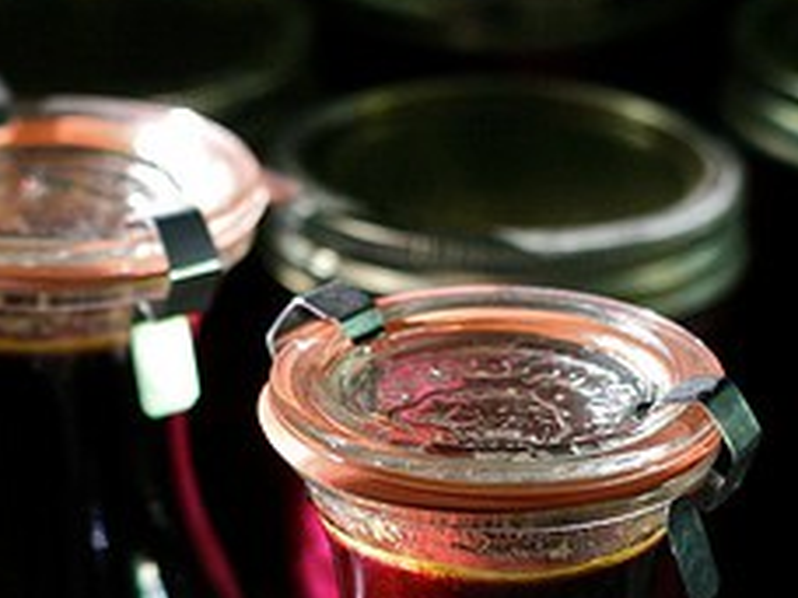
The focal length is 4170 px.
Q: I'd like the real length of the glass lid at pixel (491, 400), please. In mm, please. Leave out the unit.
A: 68
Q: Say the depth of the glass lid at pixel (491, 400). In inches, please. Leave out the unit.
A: 25.3
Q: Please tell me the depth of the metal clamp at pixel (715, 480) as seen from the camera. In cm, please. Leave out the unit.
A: 62.9
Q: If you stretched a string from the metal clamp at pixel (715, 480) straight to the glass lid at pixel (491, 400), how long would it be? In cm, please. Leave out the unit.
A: 3.8
